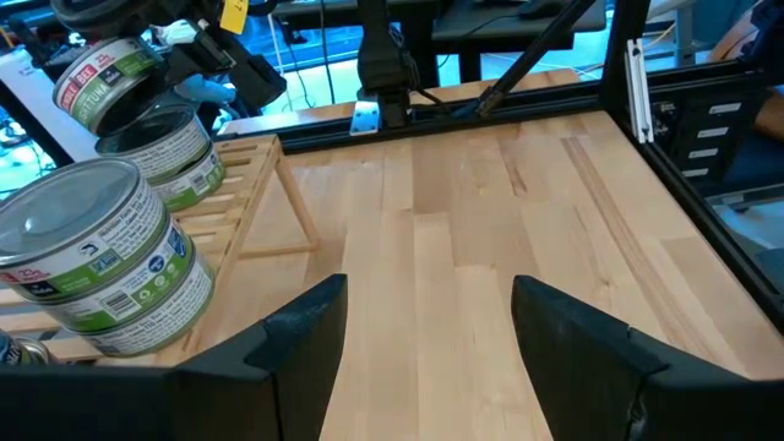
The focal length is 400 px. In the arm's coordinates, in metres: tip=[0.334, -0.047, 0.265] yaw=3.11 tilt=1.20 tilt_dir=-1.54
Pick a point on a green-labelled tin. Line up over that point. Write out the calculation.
Green-labelled tin: at (86, 218)
Spot straight below the gripper: below the picture
Error right in the picture: about -0.169 m
Error up in the picture: about 0.078 m
Picture right, in the arm's axes = (cos(yaw), sin(yaw)) = (cos(3.11), sin(3.11)) = (-1.000, 0.032)
Picture up, in the arm's axes = (-sin(yaw), cos(yaw)) = (-0.032, -1.000)
Move = error right * picture right + error up * picture up = -0.169 * (-1.000, 0.032) + 0.078 * (-0.032, -1.000) = (0.167, -0.083) m
Target = tip + move = (0.334, -0.047) + (0.167, -0.083) = (0.501, -0.130) m
Distance to move = sqrt(0.167^2 + (-0.083)^2) = 0.186 m
Lined up before the move (within 0.02 m)? 0.186 >= 0.02, so no
